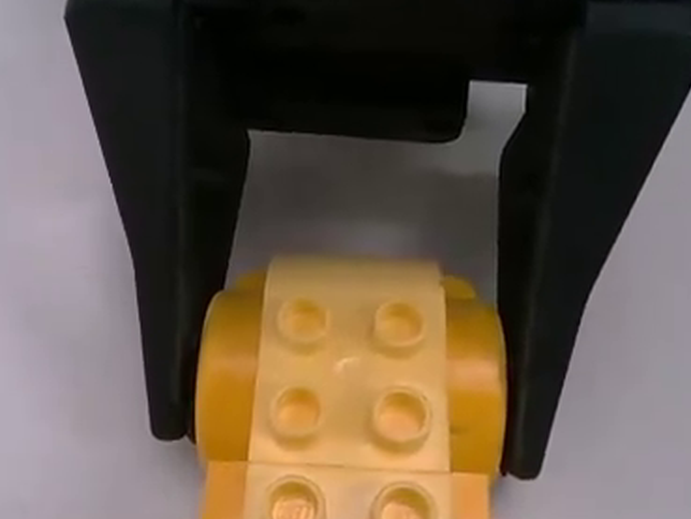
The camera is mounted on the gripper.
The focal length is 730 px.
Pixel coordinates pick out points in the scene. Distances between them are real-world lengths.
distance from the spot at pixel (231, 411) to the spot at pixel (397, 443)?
3 centimeters
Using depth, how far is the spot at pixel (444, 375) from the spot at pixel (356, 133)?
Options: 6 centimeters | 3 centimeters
6 centimeters
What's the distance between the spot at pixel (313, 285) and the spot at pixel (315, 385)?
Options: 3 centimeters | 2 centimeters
2 centimeters
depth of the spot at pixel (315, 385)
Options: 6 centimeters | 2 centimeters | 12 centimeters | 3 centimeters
12 centimeters
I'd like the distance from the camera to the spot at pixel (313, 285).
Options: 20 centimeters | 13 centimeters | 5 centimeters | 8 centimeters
13 centimeters
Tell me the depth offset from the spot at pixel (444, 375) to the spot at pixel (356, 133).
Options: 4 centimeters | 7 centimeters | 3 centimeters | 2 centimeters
4 centimeters
